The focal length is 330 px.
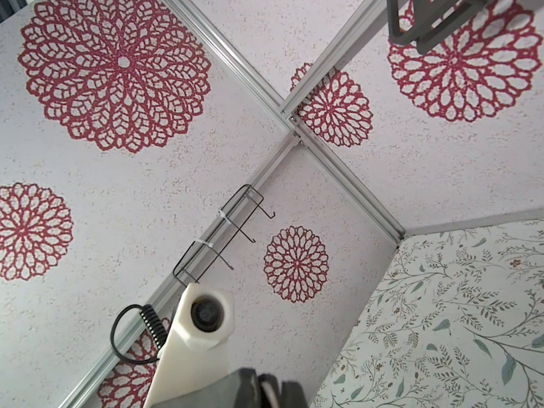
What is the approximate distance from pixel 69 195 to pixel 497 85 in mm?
760

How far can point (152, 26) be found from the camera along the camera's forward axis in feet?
2.527

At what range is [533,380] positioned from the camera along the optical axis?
38.2 cm

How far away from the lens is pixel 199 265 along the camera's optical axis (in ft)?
2.274

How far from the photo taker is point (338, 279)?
0.828m

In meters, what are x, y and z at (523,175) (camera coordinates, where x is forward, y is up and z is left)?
(0.557, 0.044, -0.423)

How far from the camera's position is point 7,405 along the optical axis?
0.562 m

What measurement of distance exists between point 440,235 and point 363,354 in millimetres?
290

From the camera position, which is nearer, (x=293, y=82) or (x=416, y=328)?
(x=416, y=328)

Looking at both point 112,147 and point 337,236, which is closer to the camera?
point 112,147

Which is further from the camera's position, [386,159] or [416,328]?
[386,159]

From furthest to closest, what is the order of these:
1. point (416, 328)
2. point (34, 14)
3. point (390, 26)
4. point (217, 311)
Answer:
1. point (34, 14)
2. point (416, 328)
3. point (390, 26)
4. point (217, 311)

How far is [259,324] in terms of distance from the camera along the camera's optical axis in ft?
2.423

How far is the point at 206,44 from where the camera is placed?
0.806 metres

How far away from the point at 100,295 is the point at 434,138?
0.695 m

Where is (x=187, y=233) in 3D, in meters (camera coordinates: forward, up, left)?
(0.716, -0.060, 0.182)

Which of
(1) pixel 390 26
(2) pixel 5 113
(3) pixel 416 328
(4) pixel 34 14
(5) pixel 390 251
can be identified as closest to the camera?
(1) pixel 390 26

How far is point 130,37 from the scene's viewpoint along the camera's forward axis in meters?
0.748

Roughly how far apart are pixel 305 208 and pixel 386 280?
0.810 ft

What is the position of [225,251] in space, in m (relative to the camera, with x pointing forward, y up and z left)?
(0.738, -0.100, 0.104)

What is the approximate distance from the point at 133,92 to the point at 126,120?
64 mm

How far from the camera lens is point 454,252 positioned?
638 millimetres

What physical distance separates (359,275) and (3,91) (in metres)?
0.858
